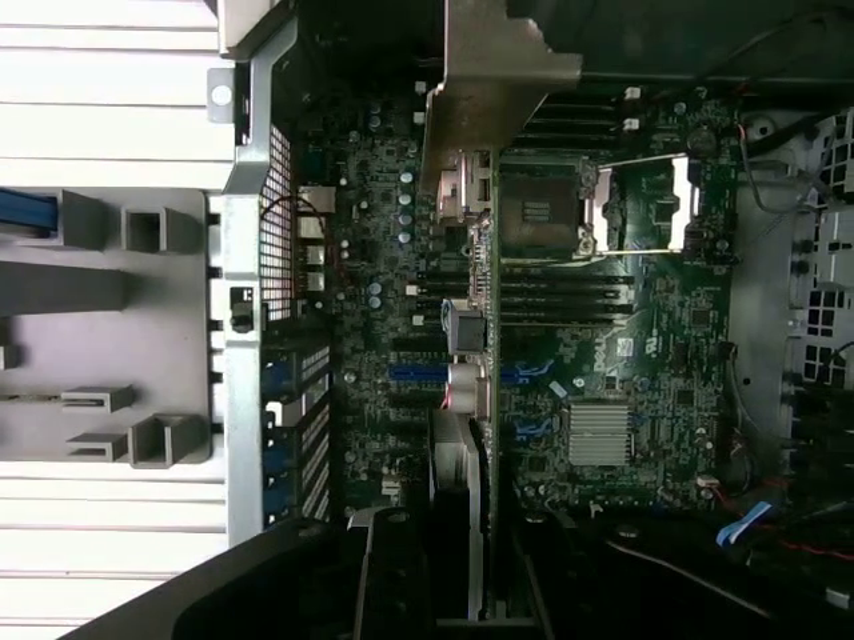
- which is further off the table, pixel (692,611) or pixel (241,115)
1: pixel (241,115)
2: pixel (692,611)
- 2
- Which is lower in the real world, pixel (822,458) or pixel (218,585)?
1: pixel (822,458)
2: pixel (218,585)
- 1
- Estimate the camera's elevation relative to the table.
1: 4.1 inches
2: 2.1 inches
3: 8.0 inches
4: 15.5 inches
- 4
